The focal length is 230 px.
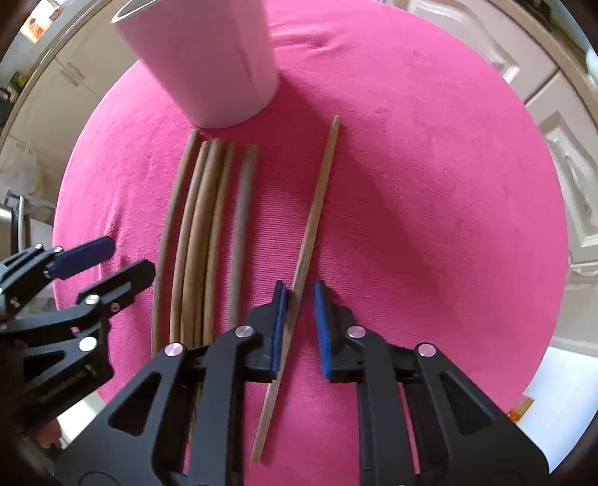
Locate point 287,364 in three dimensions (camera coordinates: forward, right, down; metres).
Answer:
(0.119, -0.008, 0.079)

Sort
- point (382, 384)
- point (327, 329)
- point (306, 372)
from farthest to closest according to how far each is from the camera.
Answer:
point (306, 372) > point (327, 329) > point (382, 384)

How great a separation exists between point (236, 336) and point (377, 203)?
10.6 cm

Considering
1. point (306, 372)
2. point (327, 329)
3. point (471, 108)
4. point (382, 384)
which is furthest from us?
point (471, 108)

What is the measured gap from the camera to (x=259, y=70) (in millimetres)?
113

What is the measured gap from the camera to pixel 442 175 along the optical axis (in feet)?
0.43

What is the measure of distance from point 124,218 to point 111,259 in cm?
3.4

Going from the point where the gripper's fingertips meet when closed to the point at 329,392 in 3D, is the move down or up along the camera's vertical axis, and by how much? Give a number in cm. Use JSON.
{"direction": "down", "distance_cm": 6.3}

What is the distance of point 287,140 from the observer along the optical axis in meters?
0.14

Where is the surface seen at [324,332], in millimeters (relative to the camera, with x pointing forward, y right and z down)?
(77, 9, 37)

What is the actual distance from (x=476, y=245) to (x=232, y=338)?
15.5 cm

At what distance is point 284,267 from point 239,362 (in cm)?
7.1

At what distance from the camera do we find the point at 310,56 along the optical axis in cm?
15.4

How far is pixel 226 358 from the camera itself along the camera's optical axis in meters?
0.06

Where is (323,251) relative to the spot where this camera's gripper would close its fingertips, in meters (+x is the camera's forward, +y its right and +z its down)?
(0.001, 0.012, -0.025)

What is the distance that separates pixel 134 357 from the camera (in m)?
0.12

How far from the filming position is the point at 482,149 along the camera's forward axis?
13.4 centimetres

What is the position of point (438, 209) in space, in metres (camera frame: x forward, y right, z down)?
(0.129, 0.088, -0.013)

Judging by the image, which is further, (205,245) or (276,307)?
(205,245)

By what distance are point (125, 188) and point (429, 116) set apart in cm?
24.9

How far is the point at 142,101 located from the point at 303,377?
27.3cm

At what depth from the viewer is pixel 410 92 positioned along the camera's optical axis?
0.14m

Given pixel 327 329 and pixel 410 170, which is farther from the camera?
pixel 410 170

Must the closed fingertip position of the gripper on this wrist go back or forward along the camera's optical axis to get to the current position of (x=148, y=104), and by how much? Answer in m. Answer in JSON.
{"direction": "forward", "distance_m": 0.032}

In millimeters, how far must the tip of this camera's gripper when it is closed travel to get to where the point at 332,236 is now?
37

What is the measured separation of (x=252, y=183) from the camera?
137 mm

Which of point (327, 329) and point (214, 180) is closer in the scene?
point (327, 329)
